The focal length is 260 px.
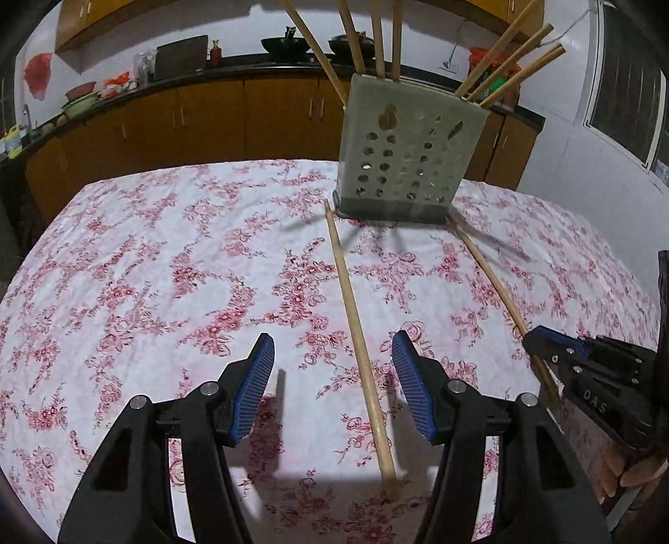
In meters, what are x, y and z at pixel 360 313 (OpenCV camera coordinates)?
(0.018, 0.029, 0.179)

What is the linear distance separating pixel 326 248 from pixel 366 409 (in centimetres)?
13.8

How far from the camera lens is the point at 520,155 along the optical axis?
1354 millimetres

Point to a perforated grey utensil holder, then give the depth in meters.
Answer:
(410,151), 0.211 meters

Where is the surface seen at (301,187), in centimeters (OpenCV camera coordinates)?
(-3.9, -10.2, 29.9)

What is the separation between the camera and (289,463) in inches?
4.16

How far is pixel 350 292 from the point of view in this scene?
19.2cm

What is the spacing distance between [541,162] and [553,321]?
1844 millimetres

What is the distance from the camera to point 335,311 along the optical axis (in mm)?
179

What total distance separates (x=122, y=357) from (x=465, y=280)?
0.936 ft

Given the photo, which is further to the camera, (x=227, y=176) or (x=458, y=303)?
(x=227, y=176)

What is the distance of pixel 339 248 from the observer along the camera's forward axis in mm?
224

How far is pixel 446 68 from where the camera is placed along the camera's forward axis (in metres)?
1.370

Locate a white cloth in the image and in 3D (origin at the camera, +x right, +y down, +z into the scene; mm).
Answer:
(167, 260), at (-147, -10, 194)

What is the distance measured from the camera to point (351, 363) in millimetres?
152

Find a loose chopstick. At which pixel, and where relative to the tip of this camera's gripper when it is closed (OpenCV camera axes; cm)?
(356,334), offset (1.5, 0.7, 3.6)

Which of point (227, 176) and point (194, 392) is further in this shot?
point (227, 176)

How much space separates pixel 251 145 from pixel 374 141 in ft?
4.218

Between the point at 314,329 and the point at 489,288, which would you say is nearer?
the point at 314,329

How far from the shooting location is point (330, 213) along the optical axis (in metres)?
0.258
